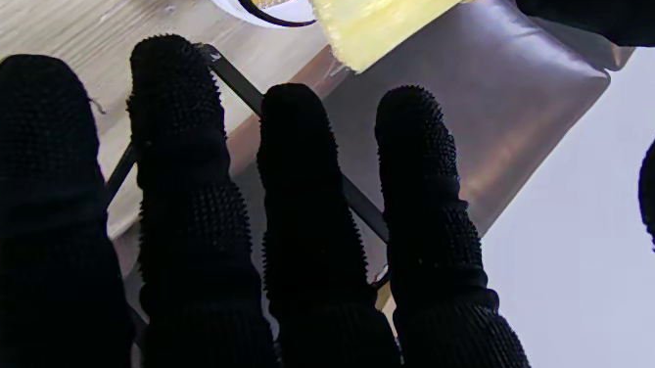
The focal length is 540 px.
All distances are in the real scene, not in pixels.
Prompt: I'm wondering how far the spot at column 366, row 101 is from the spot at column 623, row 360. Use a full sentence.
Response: A string stretched from the spot at column 623, row 360 to the spot at column 366, row 101 would measure 29.5 cm.

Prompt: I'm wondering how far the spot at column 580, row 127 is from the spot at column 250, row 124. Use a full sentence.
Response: A string stretched from the spot at column 250, row 124 to the spot at column 580, row 127 would measure 30.0 cm.

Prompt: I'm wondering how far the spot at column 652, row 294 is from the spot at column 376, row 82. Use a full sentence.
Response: A string stretched from the spot at column 376, row 82 to the spot at column 652, row 294 would measure 29.1 cm.

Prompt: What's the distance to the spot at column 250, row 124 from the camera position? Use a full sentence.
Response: The spot at column 250, row 124 appears at a camera distance of 46.4 cm.

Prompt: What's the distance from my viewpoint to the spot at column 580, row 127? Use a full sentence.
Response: The estimated depth of the spot at column 580, row 127 from the camera is 49.4 cm.

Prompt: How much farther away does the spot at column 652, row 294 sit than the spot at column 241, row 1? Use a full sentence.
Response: The distance from the camera to the spot at column 652, row 294 exceeds that to the spot at column 241, row 1 by 29.3 cm.

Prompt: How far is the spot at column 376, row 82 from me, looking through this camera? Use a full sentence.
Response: From the look of it, the spot at column 376, row 82 is 48.8 cm from the camera.

